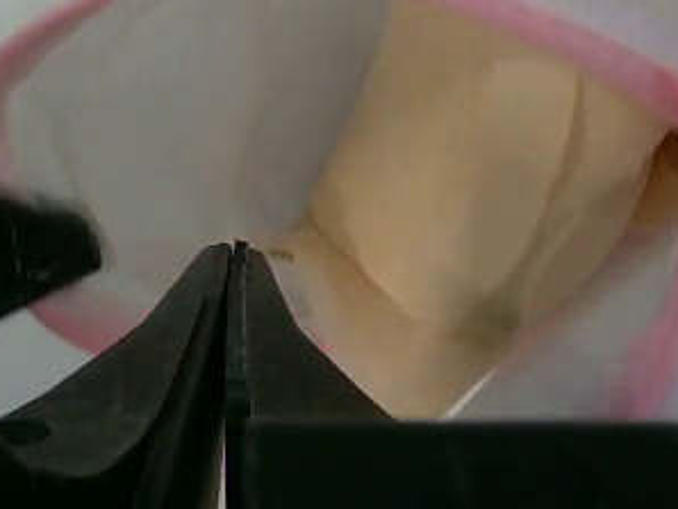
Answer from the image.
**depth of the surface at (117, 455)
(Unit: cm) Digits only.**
6.7

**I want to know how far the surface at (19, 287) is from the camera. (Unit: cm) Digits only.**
19.2

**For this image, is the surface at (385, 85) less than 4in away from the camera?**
no

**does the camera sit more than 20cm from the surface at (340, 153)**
yes

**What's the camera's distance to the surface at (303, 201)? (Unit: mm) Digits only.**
285

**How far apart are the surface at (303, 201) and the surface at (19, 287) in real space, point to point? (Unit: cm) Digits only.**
11.3

